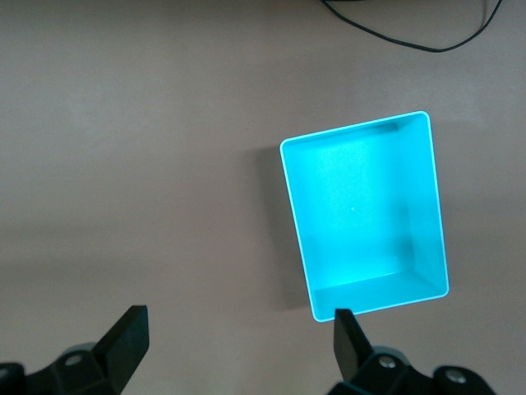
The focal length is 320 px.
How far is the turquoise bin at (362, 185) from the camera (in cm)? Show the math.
Physical size ≈ 25.4 cm
Edge pixels: (297, 231), (438, 203)
Size in the image = √((438 - 297)² + (231 - 203)²) = 144 px
Distance from the camera = focal length · physical size / size in the image = 320 · 25.4 / 144 = 56.4 cm
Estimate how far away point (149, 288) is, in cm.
64.2
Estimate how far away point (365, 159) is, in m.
0.603
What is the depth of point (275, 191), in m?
0.613
